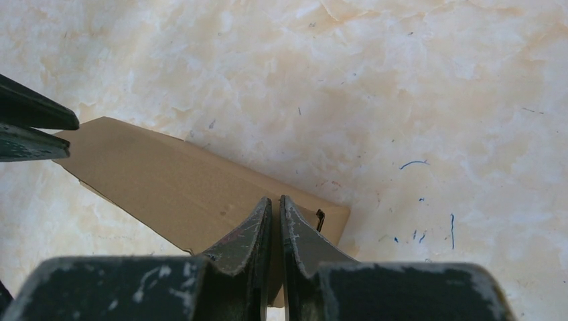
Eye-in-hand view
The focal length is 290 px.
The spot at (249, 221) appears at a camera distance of 0.106m.
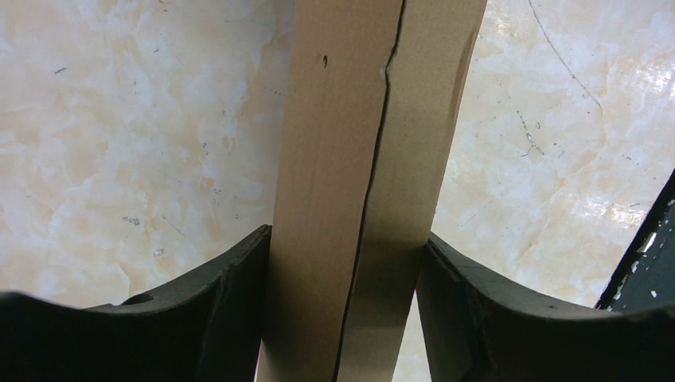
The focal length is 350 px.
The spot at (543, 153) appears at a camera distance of 0.205m.
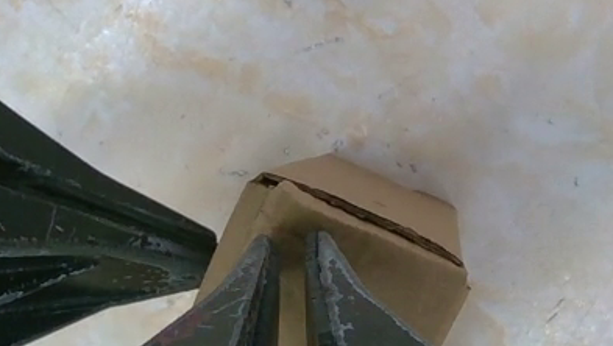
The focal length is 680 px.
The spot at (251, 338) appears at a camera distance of 0.099m.
